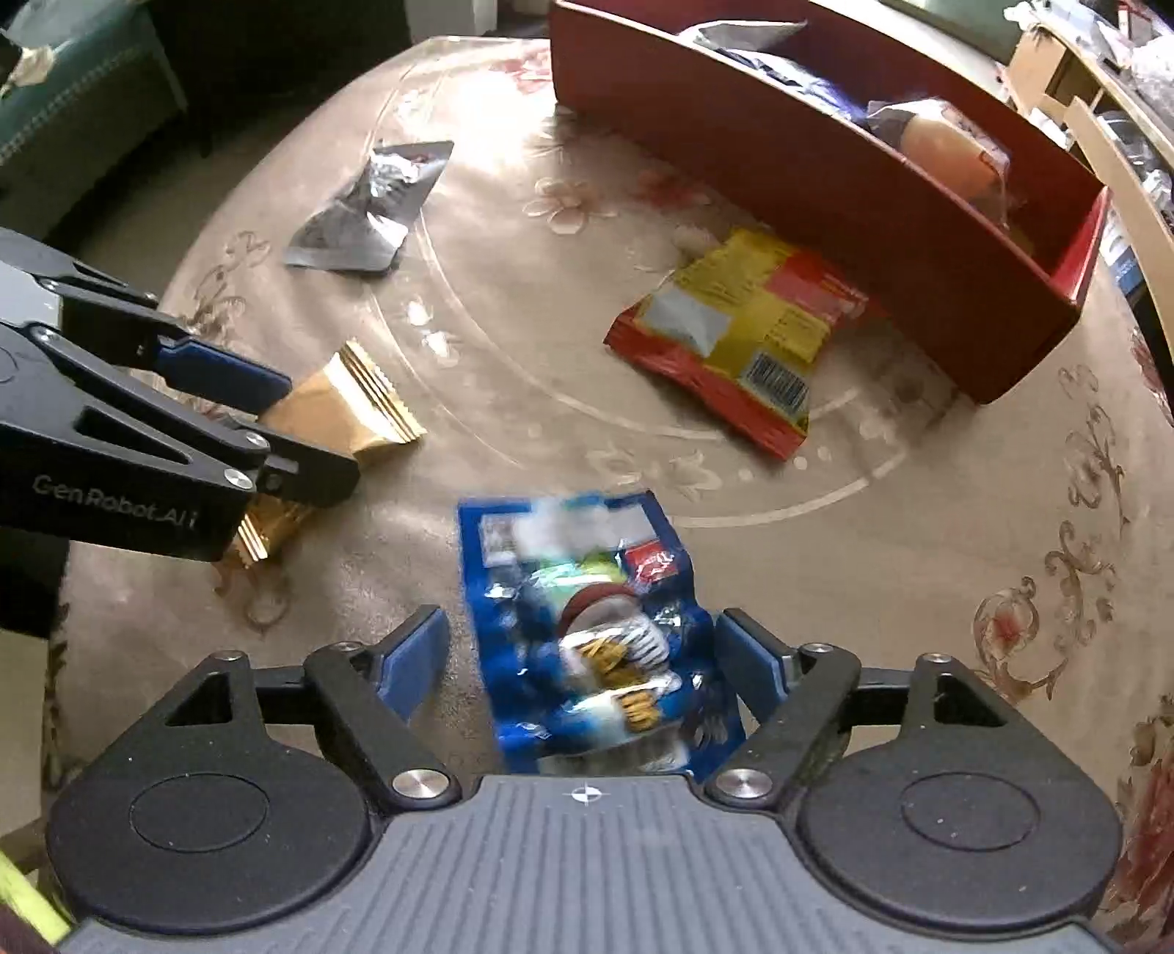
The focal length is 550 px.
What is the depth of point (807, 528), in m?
0.166
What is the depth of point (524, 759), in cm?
11.6
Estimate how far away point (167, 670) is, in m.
0.145
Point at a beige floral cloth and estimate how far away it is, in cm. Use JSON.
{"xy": [1004, 534], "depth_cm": 16.3}
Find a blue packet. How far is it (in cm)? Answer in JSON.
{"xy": [601, 677], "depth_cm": 12.3}
